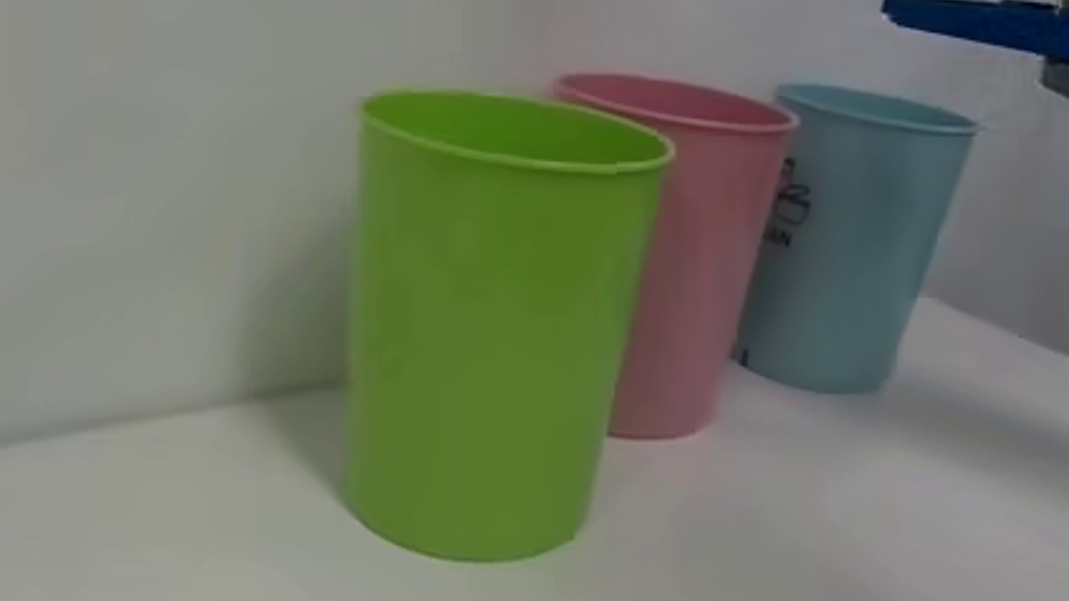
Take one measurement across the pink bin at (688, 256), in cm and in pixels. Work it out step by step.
Actual size ≈ 20.8 cm
Opposite edges: (666, 81), (720, 384)
Size in pixels = √((720 - 666)² + (384 - 81)²) = 308 px
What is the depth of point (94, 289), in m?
0.547
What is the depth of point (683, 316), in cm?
60.4
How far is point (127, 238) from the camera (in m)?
0.545
